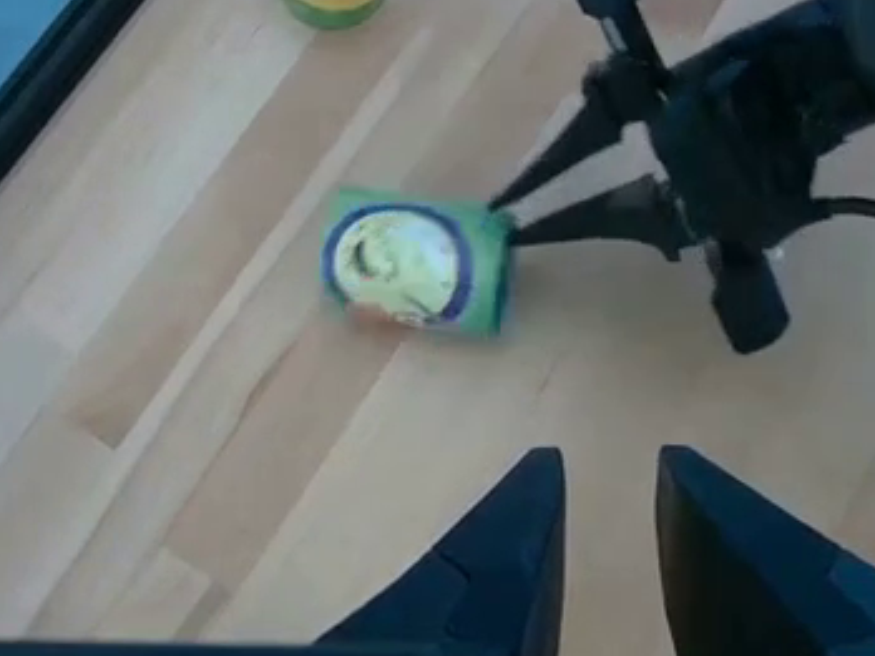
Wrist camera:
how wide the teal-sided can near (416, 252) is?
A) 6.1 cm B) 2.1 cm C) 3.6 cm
A
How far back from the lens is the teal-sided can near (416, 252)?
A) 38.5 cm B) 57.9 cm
A
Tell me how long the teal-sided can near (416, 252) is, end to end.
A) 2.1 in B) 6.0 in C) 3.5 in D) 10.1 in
C
